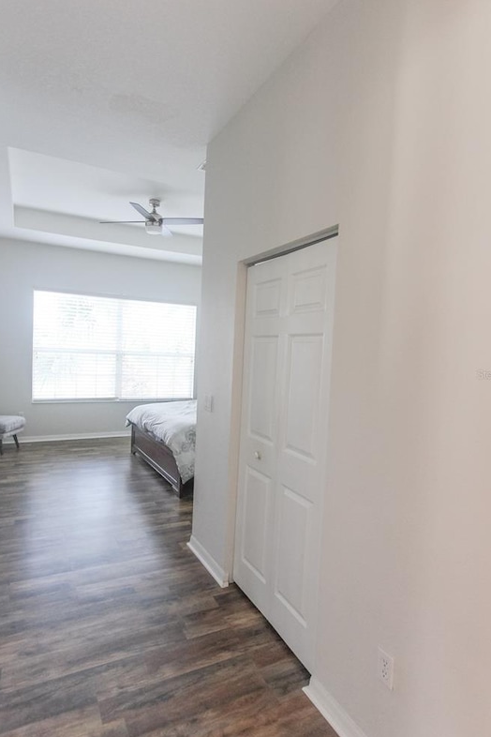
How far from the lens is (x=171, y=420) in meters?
4.49

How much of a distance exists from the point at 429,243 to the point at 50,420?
239 inches

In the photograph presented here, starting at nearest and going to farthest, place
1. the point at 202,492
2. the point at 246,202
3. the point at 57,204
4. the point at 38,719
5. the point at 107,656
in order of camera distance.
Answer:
1. the point at 38,719
2. the point at 107,656
3. the point at 246,202
4. the point at 202,492
5. the point at 57,204

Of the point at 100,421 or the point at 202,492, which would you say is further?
the point at 100,421

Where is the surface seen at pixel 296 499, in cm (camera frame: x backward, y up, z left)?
(-205, -67, -26)

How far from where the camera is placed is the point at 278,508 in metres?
2.19

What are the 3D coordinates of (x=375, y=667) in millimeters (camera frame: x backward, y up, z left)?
(-1476, -1094, -472)

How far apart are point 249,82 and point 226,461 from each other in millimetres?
2212

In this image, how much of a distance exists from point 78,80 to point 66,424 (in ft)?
16.6

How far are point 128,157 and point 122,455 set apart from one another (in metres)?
3.83

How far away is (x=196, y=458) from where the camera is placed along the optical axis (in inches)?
119

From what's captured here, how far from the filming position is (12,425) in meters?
5.19

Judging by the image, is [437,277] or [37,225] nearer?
[437,277]

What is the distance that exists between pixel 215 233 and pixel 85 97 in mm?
1080

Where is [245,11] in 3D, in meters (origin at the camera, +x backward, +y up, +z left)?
(-1.76, 1.54, 0.01)

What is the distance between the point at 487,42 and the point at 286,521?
2.02 m

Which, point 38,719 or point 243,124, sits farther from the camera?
point 243,124

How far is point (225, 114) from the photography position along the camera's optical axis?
252 centimetres

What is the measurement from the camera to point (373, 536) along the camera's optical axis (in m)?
1.50

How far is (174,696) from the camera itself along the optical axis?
1.73 meters

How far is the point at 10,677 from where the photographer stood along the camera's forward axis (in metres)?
1.76

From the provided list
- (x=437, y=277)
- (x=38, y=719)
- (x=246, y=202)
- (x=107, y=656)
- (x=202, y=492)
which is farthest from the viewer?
(x=202, y=492)

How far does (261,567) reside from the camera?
2.32 meters
